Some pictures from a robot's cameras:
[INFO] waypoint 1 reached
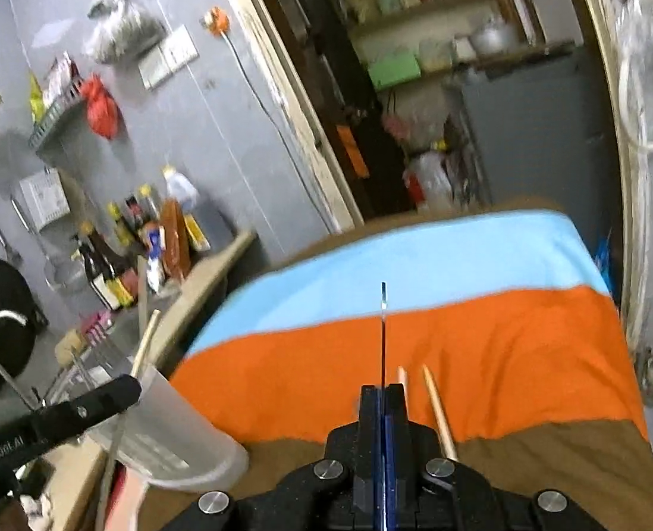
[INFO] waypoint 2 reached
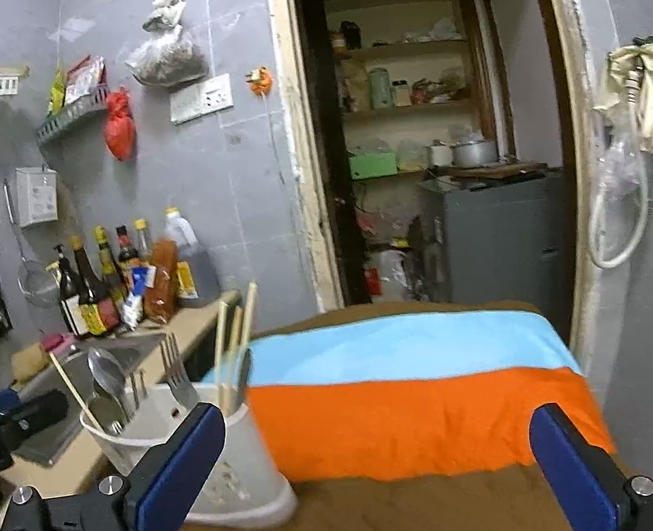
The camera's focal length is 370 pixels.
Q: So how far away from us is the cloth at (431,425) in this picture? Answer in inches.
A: 13.9 inches
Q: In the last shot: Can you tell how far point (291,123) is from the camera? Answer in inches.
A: 31.8 inches
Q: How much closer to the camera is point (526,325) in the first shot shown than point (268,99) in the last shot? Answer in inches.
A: 20.1 inches
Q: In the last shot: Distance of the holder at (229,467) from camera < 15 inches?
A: Yes
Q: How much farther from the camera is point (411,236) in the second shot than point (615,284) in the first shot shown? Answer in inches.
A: 38.2 inches
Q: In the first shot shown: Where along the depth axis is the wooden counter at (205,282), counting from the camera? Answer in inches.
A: 29.7 inches
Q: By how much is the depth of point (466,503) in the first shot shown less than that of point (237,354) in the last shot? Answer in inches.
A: 8.3 inches
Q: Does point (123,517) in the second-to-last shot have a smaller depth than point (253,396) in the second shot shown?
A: Yes
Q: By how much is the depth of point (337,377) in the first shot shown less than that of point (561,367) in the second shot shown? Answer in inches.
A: 2.3 inches
